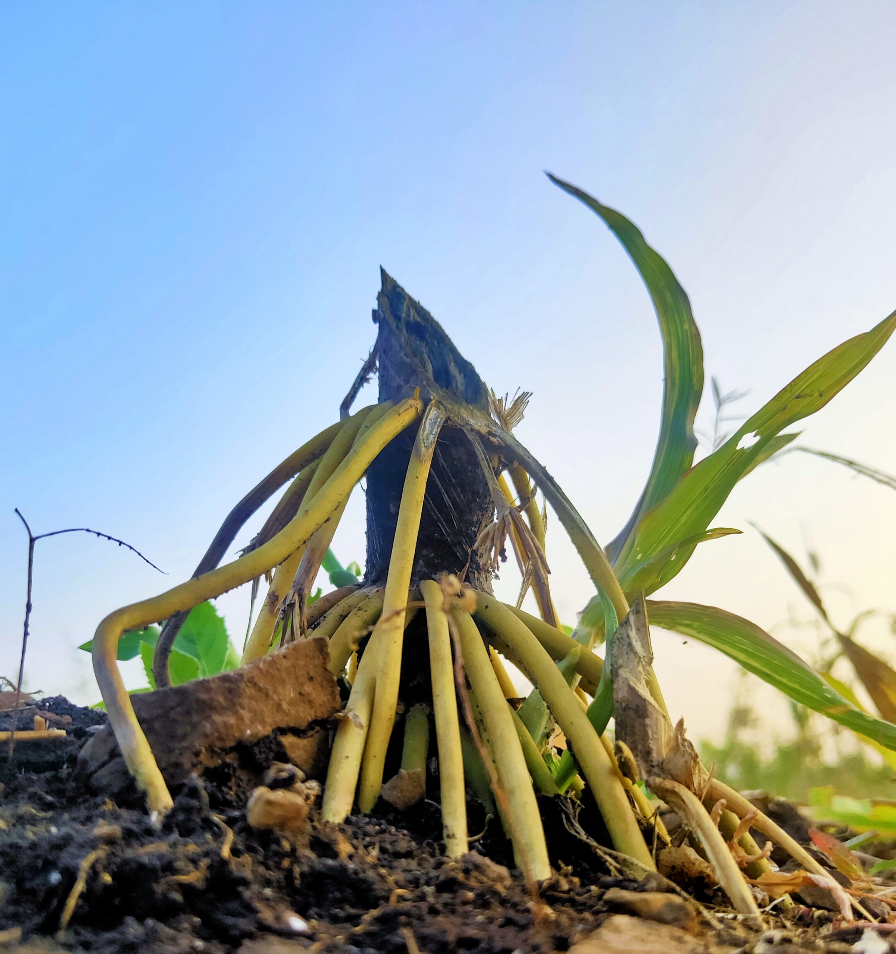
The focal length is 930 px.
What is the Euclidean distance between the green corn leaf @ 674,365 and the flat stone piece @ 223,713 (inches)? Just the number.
6.2
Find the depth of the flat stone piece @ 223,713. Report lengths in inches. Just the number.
7.2
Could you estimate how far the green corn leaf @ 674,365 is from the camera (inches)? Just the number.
10.5
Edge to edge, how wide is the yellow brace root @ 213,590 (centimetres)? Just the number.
0.6
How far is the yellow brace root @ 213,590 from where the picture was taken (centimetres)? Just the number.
18.9
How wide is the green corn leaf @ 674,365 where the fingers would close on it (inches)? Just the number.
0.4
